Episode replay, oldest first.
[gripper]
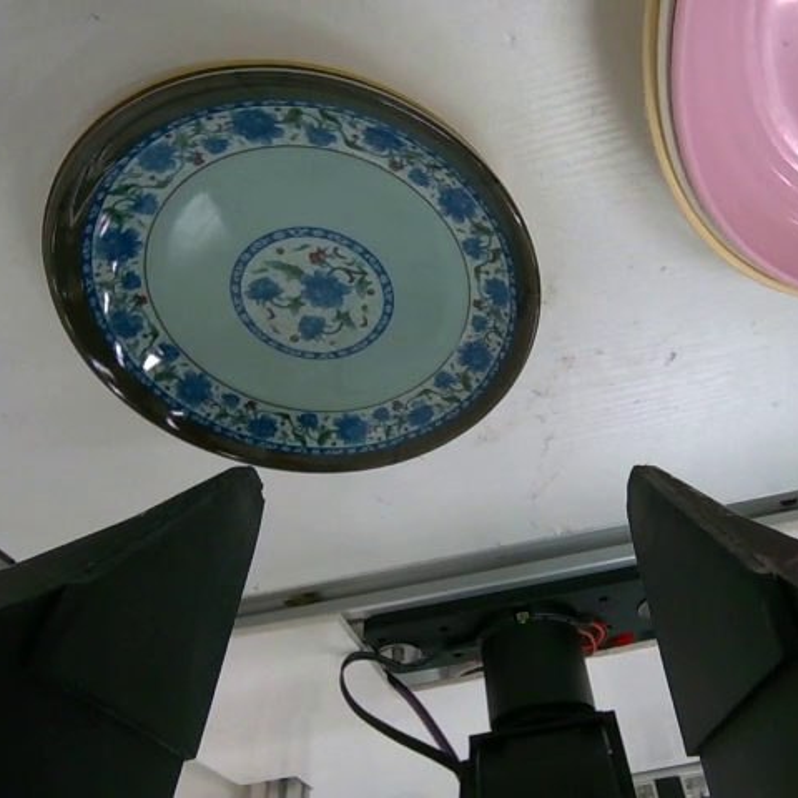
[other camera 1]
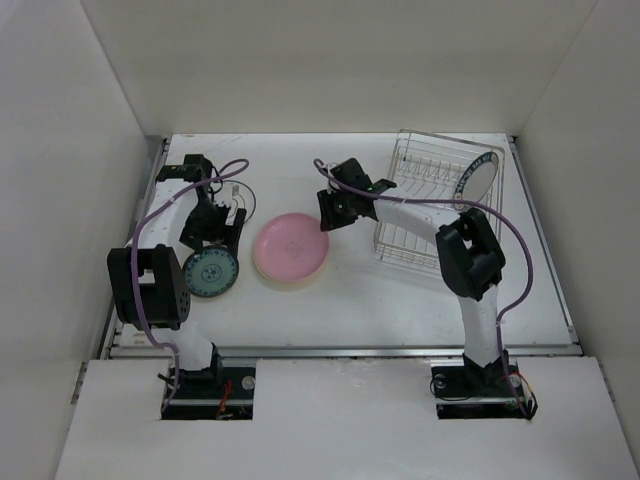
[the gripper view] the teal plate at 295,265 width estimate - 144 millimeters
